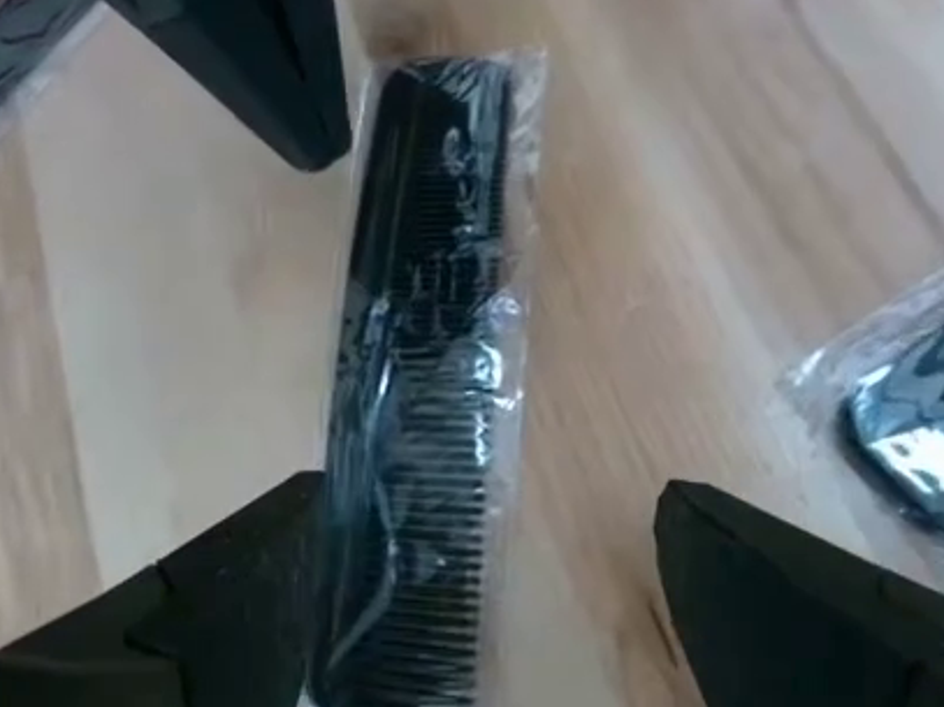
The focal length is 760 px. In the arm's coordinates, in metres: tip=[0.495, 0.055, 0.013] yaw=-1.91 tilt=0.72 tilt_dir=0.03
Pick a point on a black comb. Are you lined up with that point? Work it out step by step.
Black comb: pixel (390, 680)
Where the gripper would land if lowered straight down: (519, 516)
Offset right in the image ≈ -0.022 m
Offset up in the image ≈ -0.027 m
Image right, in the arm's axes = (cos(yaw), sin(yaw)) = (cos(-1.91), sin(-1.91)) = (-0.333, -0.943)
Image up, in the arm's axes = (-sin(yaw), cos(yaw)) = (0.943, -0.333)
Move = offset right * image right + offset up * image up = -0.022 * (-0.333, -0.943) + (-0.027) * (0.943, -0.333) = (-0.018, 0.030) m
Target = tip + move = (0.495, 0.055) + (-0.018, 0.030) = (0.477, 0.085) m
Distance to move = sqrt((-0.018)^2 + 0.030^2) = 0.035 m
Lined up (within 0.02 m)? 0.035 >= 0.02, so no
